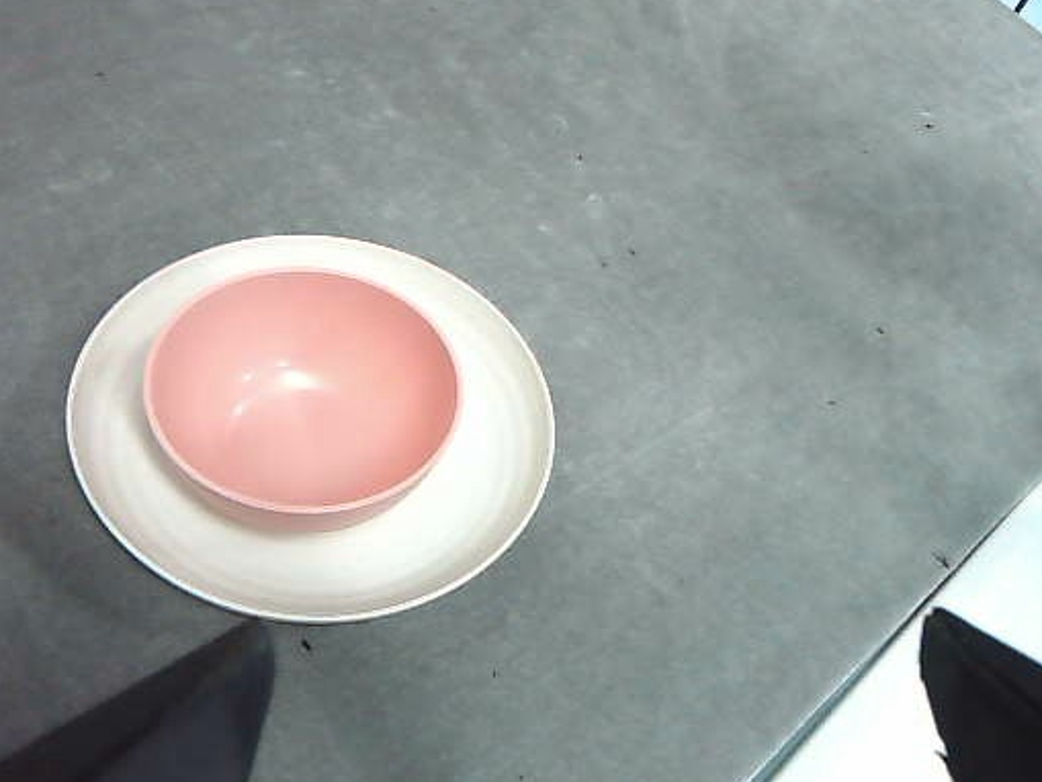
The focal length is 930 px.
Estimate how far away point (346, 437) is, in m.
0.425
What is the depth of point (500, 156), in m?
0.575
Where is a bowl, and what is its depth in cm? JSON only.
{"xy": [301, 385], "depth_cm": 43.2}
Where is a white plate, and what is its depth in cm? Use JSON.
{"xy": [387, 563], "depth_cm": 39.6}
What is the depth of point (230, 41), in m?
0.562
